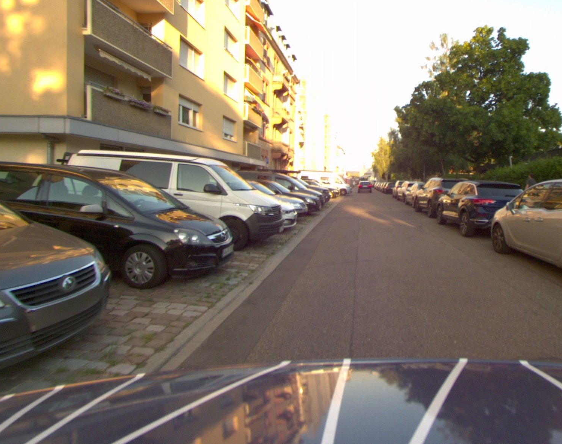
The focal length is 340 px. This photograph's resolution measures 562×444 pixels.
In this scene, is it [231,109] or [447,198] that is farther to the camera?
[231,109]

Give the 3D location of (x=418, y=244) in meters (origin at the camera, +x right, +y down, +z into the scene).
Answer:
(3.51, 0.60, 8.34)

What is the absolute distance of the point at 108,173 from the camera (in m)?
8.19

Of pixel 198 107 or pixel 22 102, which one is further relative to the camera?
pixel 198 107

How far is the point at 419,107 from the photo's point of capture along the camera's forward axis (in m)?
23.7

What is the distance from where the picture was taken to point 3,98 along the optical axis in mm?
11356

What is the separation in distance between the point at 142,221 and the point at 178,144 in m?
10.9

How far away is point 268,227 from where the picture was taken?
776 cm

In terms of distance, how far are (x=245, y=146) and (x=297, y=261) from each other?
755 inches

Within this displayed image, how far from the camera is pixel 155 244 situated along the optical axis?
16.8 ft

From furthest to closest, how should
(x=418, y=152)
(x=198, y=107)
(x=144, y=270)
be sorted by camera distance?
(x=418, y=152), (x=198, y=107), (x=144, y=270)

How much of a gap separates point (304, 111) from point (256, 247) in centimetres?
3770

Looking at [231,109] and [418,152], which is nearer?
[231,109]

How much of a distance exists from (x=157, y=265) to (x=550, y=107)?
1157 inches

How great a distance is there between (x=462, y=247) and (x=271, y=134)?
26.9 m

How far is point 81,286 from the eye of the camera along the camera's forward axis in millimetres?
3652

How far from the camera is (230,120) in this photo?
23.1 m

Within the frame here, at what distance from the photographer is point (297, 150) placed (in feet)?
147

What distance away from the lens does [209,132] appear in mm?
19907

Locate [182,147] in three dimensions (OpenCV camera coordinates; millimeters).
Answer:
(-4141, -3311, 15882)

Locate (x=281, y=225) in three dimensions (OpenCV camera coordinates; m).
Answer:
(0.07, 0.07, 8.28)

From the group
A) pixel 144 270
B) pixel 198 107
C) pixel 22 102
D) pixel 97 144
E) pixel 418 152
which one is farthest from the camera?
pixel 418 152

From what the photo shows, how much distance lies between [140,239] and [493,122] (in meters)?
21.5
